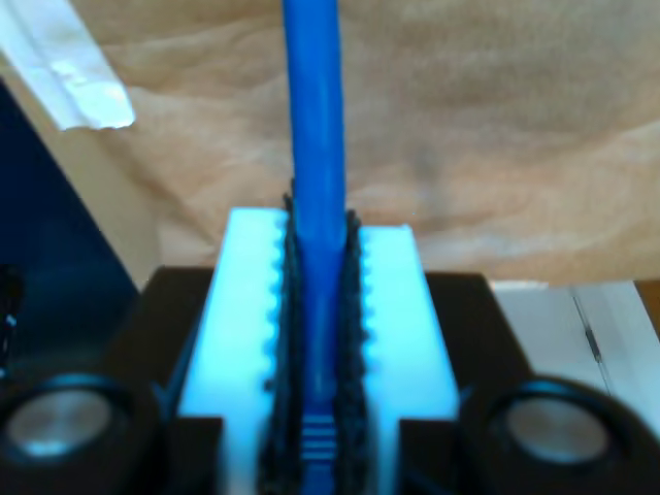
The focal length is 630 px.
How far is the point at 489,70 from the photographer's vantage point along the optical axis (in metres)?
0.33

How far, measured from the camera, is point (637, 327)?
1.63 meters

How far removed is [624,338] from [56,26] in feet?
5.35

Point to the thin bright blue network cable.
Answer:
(315, 135)

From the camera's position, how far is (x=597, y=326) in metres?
1.65

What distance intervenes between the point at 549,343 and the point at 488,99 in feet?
4.68

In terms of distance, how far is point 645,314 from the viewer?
1653 millimetres

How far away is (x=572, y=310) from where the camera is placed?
169.5cm

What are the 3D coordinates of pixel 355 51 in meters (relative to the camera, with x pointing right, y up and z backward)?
(0.009, 0.098, -0.316)

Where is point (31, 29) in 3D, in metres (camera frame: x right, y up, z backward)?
(-0.132, 0.093, -0.272)

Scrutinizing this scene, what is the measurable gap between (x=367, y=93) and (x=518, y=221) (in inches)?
5.78

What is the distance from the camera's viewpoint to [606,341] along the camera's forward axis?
1.62 meters

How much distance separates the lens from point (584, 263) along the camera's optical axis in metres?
0.45

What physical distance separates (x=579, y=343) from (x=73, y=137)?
1541 millimetres

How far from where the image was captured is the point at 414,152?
1.225ft

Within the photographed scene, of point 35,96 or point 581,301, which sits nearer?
point 35,96

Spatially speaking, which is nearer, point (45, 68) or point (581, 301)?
point (45, 68)
